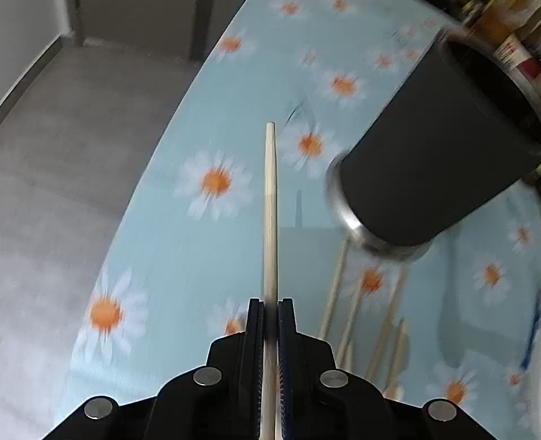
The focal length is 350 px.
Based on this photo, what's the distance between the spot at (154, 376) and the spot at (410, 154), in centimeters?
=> 22.1
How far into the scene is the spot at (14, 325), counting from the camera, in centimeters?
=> 89.3
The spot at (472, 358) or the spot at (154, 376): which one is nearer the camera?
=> spot at (154, 376)
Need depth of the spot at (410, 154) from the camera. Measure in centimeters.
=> 20.7
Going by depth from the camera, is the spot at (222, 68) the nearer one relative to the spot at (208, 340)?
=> No
